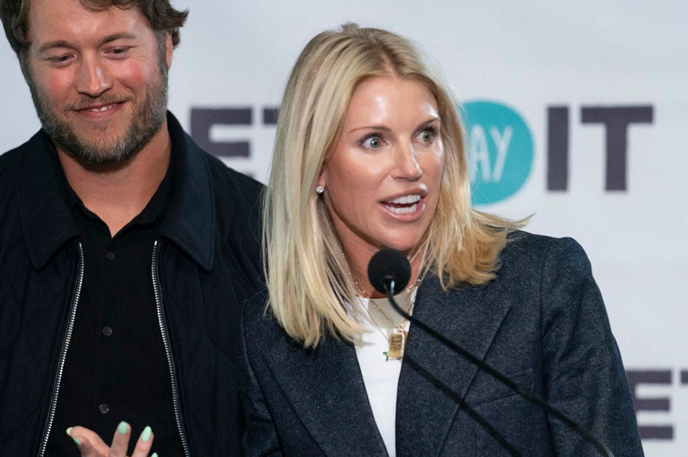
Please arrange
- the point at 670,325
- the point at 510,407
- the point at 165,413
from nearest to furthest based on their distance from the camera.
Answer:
the point at 510,407 < the point at 165,413 < the point at 670,325

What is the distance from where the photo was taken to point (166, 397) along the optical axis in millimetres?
5372

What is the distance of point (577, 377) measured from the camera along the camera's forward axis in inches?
178

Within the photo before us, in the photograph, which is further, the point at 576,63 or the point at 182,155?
the point at 576,63

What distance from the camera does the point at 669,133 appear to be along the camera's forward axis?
23.3ft

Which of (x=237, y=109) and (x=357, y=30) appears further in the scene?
(x=237, y=109)

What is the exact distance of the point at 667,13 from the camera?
280 inches

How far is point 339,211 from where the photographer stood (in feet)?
16.3

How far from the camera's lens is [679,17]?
712cm

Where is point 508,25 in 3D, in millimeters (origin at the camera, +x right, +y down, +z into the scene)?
(446, -549, 7203)

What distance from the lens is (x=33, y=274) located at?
18.1ft

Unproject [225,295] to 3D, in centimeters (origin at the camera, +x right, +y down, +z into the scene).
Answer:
(-25, 14, 562)

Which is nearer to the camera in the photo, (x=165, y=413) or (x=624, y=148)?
(x=165, y=413)

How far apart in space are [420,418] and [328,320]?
14.5 inches

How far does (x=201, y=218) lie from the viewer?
18.5 feet

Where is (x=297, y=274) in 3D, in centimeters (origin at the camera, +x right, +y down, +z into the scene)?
(-9, 9, 498)

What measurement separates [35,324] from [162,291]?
269 mm

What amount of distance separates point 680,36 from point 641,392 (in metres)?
0.96

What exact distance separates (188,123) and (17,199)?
1.78 metres

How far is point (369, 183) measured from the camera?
4.75m

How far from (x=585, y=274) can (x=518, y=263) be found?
0.42 feet

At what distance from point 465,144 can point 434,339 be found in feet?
1.66

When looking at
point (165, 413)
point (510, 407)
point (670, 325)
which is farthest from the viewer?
point (670, 325)
